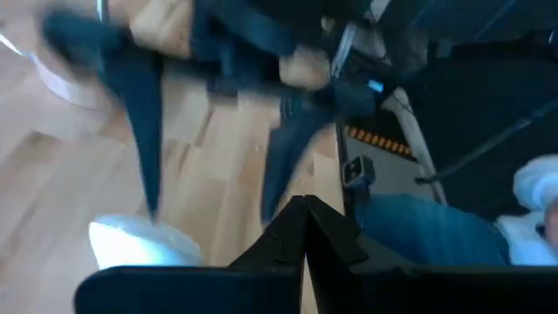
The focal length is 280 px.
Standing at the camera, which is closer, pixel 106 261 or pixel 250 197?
pixel 106 261

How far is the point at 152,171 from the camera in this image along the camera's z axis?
15.7 cm

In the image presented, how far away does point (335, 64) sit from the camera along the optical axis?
680 mm

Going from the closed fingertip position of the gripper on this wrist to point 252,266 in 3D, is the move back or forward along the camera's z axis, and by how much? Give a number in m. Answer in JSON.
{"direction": "back", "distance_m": 0.054}

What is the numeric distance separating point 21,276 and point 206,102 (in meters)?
0.295

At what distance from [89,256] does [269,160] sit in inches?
8.16

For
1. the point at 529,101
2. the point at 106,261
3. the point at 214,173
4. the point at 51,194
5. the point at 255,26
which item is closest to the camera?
the point at 255,26

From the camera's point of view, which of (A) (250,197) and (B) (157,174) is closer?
(B) (157,174)

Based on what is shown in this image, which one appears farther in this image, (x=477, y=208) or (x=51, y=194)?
(x=477, y=208)

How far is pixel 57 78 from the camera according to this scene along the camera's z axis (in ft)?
1.044

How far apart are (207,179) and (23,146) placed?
190 millimetres

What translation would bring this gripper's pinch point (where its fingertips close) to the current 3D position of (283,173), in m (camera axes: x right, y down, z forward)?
(-0.008, -0.010, 0.072)

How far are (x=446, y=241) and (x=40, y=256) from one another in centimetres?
53.0

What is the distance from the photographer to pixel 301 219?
0.082m

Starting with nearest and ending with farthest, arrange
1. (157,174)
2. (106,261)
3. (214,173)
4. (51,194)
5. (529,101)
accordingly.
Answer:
(157,174) < (106,261) < (51,194) < (214,173) < (529,101)

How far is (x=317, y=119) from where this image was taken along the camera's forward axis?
0.578 feet

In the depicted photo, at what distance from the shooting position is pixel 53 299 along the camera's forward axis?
23.3cm

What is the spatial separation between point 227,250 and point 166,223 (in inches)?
2.88

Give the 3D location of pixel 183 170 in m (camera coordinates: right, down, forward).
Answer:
(-0.122, 0.014, 0.355)

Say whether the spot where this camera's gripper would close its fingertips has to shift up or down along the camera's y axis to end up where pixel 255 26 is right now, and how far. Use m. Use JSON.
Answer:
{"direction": "up", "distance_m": 0.076}

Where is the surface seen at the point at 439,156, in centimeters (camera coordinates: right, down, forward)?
(114.6, -1.9, 202.3)

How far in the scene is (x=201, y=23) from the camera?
15.8cm

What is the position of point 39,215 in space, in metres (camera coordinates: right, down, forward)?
(-0.225, 0.053, 0.261)

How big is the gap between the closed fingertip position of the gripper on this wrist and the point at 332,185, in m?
0.360

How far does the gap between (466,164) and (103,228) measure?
6.854 feet

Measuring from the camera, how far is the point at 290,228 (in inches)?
2.98

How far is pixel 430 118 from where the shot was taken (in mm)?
2180
